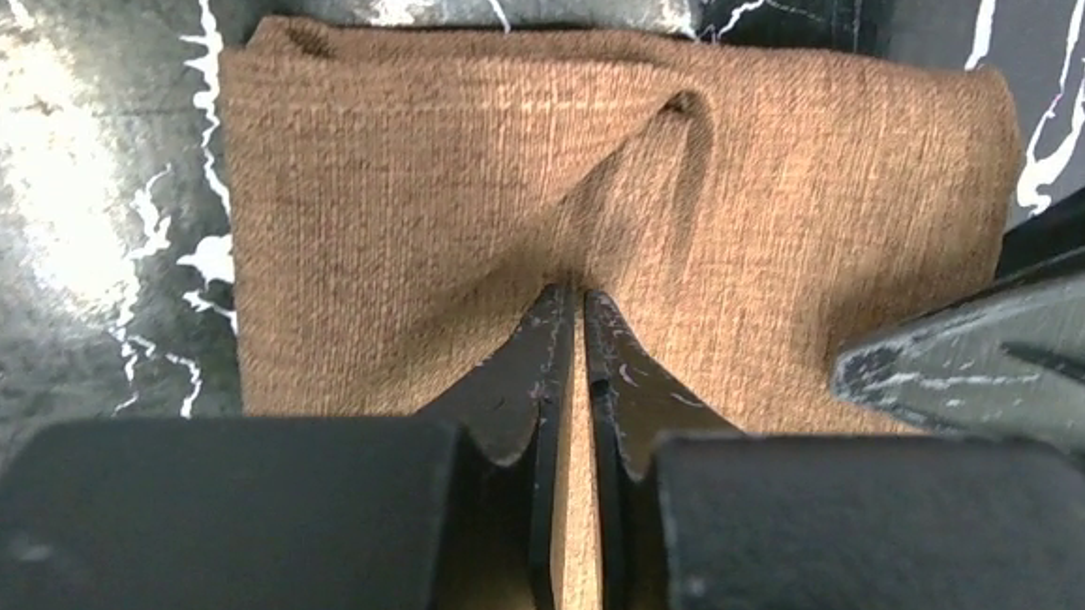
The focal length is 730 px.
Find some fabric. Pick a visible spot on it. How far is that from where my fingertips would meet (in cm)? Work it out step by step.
Where the fingertips would meet: at (582, 308), depth ≈ 14.9 cm
Fabric: at (770, 205), depth ≈ 15.4 cm
Ahead = object depth − fingertip depth = 15.4 − 14.9 = 0.5 cm
Right of the fingertips ≈ 3.9 cm
Down from the fingertips ≈ -2.1 cm
Total distance = √(ahead² + right² + down²) = √(0.5² + 3.9² + (-2.1)²) = 4.5 cm
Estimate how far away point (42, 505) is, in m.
0.031
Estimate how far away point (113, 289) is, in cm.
12.9
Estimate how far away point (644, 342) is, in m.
0.112
